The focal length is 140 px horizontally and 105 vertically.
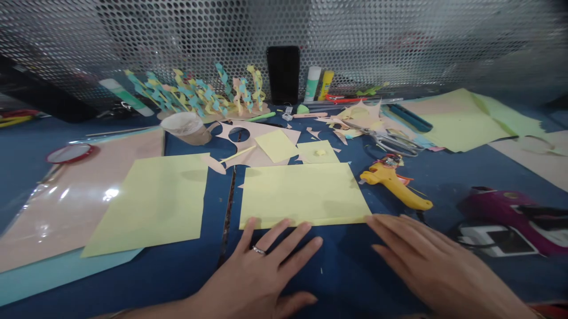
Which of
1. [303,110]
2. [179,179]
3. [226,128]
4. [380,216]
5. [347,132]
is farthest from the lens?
[303,110]

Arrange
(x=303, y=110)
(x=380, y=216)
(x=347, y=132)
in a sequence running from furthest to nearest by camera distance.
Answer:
1. (x=303, y=110)
2. (x=347, y=132)
3. (x=380, y=216)

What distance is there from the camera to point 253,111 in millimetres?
406

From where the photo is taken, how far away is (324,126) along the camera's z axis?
1.177 feet

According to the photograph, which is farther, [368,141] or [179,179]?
[368,141]

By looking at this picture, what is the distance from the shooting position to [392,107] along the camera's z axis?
1.276 feet

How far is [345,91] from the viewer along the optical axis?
437 mm

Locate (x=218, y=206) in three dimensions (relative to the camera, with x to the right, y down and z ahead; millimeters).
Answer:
(-115, 108, 238)

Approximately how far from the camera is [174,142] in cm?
34.0

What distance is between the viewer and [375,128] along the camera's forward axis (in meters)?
0.351

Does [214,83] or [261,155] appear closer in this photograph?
[261,155]

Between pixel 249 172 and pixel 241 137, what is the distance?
13.1 centimetres

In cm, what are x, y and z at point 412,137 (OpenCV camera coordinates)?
(29.4, -6.7, 32.7)

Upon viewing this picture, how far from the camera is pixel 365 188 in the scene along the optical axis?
0.254 metres

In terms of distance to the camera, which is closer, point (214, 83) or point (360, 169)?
point (360, 169)

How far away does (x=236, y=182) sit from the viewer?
264mm

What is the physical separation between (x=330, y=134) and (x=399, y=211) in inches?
9.37

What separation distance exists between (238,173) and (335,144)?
22.9cm

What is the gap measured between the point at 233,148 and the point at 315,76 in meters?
0.314

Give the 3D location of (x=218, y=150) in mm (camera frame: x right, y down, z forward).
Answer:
(-154, -27, 319)

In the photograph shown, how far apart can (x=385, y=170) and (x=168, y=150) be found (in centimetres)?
45.7

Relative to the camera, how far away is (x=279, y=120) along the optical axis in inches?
14.87

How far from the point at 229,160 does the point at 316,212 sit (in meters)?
0.213
